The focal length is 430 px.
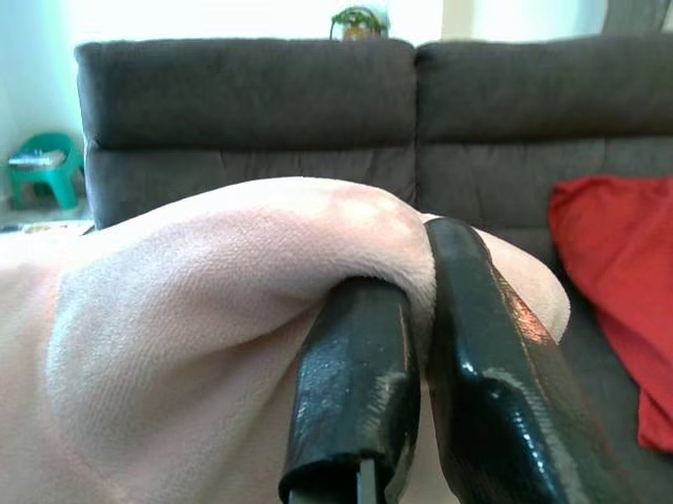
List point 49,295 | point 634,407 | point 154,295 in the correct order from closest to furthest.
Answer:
point 154,295 → point 49,295 → point 634,407

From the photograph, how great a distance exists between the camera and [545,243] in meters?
0.910

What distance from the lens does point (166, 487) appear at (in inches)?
3.21

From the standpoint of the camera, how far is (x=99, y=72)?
0.831 meters

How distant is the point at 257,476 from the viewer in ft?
0.280

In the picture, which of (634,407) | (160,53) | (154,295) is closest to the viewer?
(154,295)

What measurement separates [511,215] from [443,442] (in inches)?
36.19

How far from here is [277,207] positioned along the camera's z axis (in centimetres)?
7.5

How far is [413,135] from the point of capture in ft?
2.960

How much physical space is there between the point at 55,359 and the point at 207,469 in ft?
0.119

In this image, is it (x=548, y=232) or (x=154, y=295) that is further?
(x=548, y=232)

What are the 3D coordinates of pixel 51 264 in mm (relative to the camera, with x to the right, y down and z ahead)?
(-71, 5, 105)

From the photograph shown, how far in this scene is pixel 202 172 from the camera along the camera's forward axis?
865mm

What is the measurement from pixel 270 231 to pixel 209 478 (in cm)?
5.1

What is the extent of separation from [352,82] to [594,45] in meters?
0.510

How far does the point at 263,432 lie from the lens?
8.4cm

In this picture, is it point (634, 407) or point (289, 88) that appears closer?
point (634, 407)

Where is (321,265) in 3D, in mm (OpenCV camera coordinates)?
(-3, 3, 68)

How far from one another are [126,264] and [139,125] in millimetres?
877

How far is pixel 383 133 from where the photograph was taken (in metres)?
0.884

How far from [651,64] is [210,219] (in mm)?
1105

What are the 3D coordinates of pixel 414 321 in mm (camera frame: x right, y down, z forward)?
(13, 12, 69)

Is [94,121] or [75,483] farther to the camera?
[94,121]
